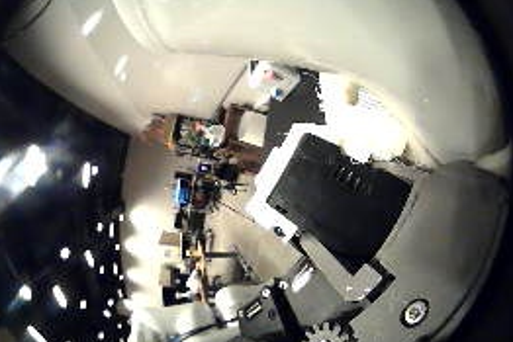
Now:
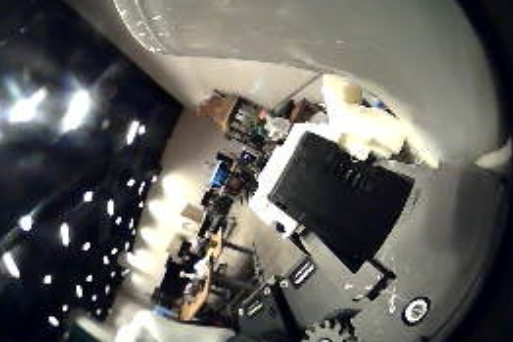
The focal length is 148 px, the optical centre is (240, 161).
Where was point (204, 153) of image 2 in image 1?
[161, 176]
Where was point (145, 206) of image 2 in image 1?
[122, 247]
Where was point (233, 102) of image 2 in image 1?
[174, 120]
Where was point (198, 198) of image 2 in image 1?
[171, 223]
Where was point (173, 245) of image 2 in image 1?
[163, 276]
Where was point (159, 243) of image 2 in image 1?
[149, 279]
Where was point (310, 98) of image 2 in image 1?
[238, 101]
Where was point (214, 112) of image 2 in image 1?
[158, 134]
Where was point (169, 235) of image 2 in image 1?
[155, 268]
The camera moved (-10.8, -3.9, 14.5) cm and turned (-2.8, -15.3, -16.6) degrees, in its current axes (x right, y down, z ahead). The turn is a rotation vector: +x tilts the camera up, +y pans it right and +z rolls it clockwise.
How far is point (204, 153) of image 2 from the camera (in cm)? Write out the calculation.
In image 1: (161, 176)
Lens distortion: too large to triangulate
Depth: about 604.9 cm
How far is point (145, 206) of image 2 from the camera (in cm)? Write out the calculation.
In image 1: (122, 247)
Lens distortion: too large to triangulate
Depth: about 576.1 cm
